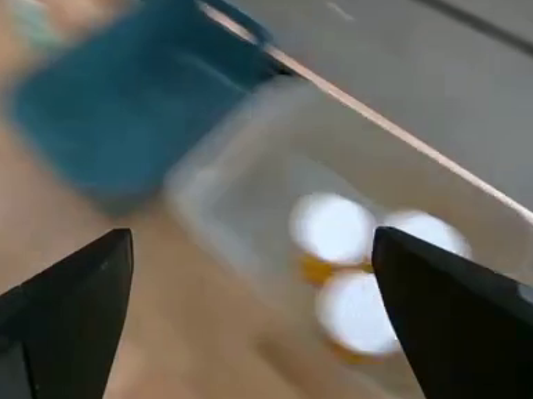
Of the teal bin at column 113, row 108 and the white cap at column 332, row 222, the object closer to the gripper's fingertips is the white cap.
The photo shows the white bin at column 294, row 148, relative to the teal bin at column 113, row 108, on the right.
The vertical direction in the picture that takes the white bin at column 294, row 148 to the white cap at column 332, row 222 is down.
